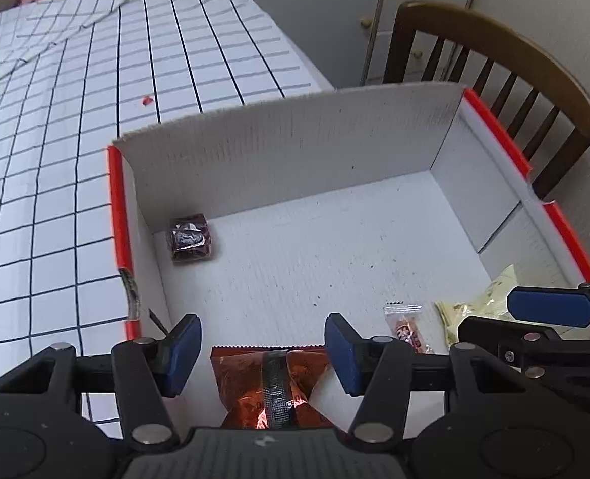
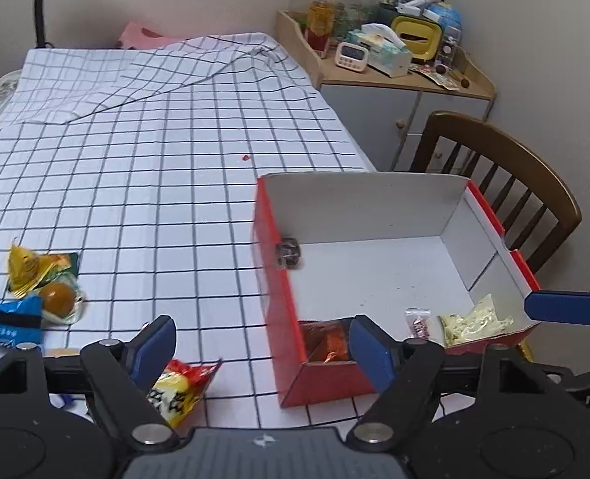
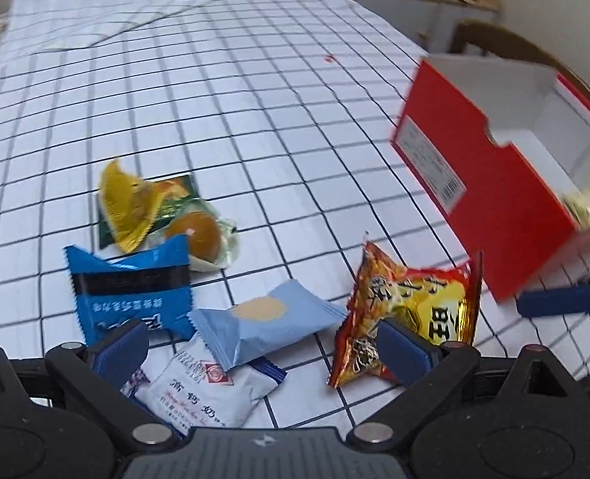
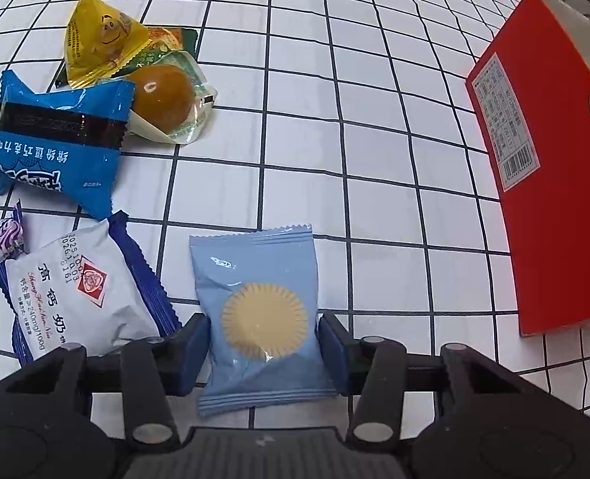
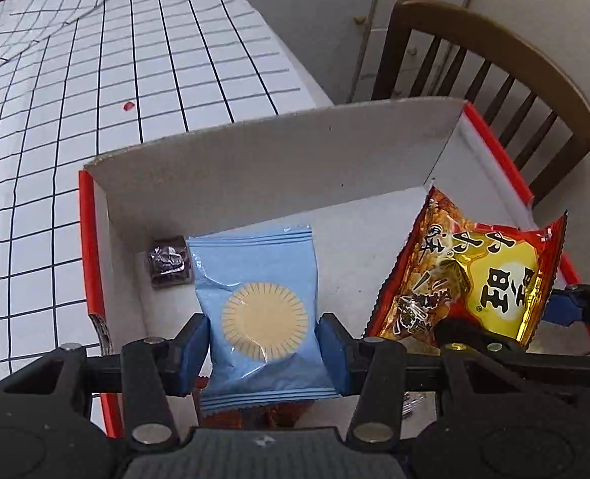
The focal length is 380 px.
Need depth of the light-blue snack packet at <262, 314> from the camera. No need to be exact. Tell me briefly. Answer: Looks like 6in.
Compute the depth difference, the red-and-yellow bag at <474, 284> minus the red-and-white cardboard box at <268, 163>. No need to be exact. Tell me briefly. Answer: Looks like -3in.
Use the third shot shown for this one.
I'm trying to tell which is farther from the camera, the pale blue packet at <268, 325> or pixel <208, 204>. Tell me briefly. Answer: My answer is pixel <208, 204>.
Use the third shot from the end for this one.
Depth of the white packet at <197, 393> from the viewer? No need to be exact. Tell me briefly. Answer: Roughly 8in.
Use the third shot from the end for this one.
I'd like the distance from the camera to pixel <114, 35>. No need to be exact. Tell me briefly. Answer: Roughly 18in from the viewpoint.
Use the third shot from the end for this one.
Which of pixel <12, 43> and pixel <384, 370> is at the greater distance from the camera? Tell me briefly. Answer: My answer is pixel <12, 43>.
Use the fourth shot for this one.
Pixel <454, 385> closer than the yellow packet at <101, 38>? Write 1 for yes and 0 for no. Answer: 1
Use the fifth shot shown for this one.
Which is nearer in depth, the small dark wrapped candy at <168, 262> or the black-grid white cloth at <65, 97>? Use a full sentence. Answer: It looks like the small dark wrapped candy is nearer.
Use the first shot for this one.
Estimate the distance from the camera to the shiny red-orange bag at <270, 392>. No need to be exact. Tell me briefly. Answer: The camera is 7in from the shiny red-orange bag at <270, 392>.
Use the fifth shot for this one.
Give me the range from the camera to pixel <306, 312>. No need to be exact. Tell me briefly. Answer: Roughly 6in from the viewpoint.
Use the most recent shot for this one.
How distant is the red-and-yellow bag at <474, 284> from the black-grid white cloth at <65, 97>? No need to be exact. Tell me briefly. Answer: About 18in, straight-line.
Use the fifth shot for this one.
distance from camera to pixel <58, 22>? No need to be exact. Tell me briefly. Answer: 18in, roughly.
